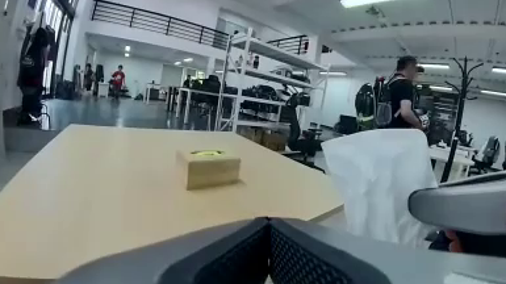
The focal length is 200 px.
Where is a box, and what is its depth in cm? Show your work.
Location: (212, 170)
Edges: (186, 171), (241, 162)
Apparent size = √((241 − 186)² + (171 − 162)²) = 56 px
Real size ≈ 15.2 cm
Distance from the camera = focal length × real size ÷ apparent size = 200 × 15.2 ÷ 56 = 54.3 cm
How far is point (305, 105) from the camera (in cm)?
355.9
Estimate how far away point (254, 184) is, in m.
0.58
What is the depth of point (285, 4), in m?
3.26
